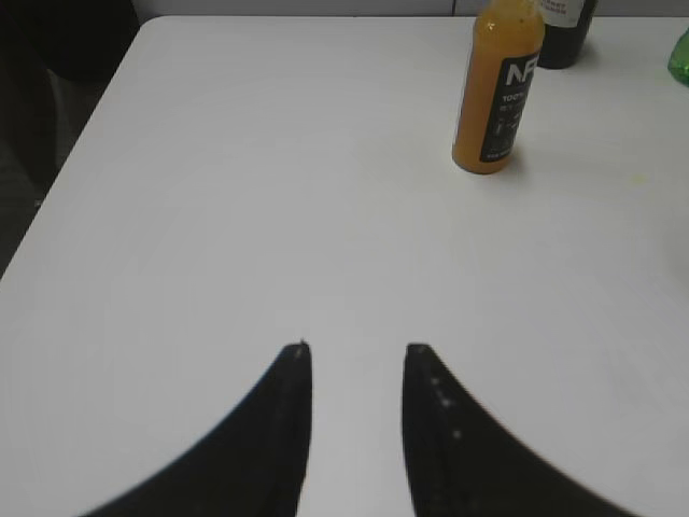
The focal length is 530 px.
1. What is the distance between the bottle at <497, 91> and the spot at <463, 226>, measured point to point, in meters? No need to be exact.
~0.10 m.
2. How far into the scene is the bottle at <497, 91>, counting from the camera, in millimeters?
~365 mm.
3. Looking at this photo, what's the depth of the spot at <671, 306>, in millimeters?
~344 mm.
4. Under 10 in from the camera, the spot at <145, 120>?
Nope.
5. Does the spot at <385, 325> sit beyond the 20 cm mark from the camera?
Yep.
